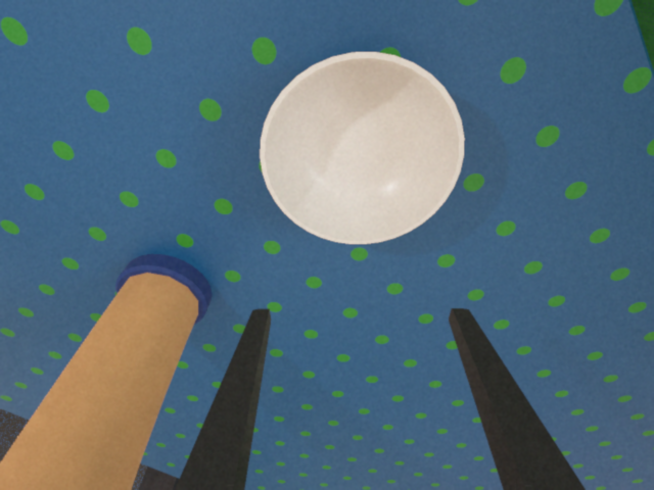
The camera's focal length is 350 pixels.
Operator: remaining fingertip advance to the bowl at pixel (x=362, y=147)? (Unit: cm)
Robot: ~17.3 cm.
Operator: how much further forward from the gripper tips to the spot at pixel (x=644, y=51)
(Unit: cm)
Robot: ~16.9 cm.
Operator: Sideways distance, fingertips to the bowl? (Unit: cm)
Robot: Right: 1.4 cm.
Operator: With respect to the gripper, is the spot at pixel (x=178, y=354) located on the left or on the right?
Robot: Left.
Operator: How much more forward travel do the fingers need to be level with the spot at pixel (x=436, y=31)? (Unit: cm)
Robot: ~17.4 cm.
